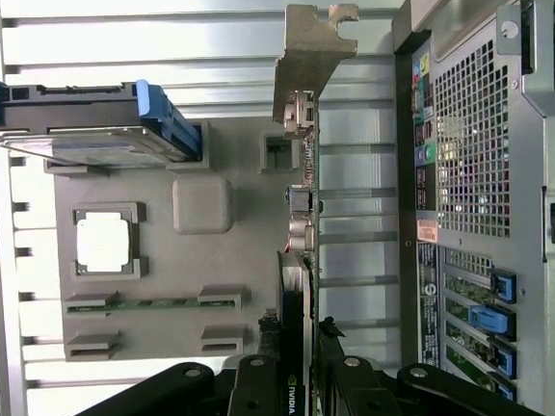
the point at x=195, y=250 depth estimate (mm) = 333
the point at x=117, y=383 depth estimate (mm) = 339
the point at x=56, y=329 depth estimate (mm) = 337
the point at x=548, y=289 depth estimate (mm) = 174
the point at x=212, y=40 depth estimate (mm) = 338
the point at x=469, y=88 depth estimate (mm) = 241
